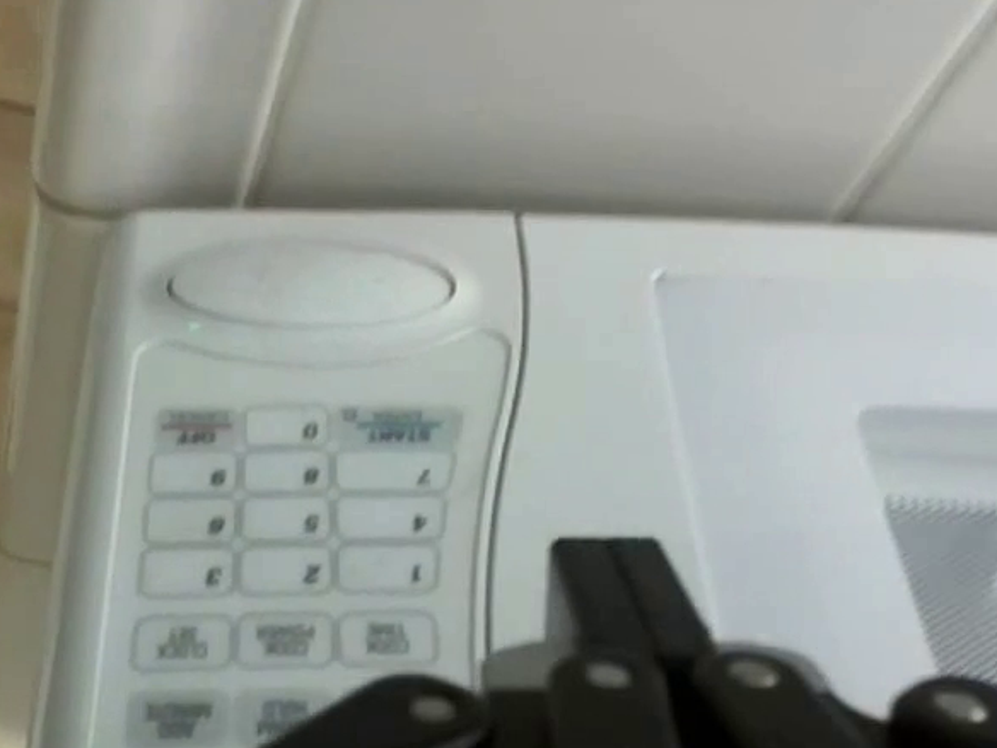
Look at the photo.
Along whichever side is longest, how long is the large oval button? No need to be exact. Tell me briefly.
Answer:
Somewhere around 6 cm.
